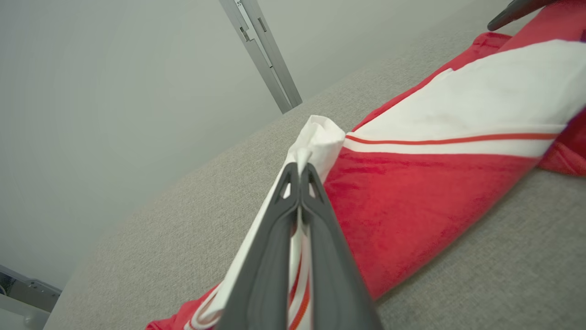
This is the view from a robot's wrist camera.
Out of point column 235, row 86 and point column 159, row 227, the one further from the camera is point column 235, row 86.
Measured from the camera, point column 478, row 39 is 0.24 metres away.
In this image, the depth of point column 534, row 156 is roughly 0.11 metres.
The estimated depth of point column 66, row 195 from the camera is 0.59 metres.
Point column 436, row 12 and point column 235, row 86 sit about 0.68 metres from each other.
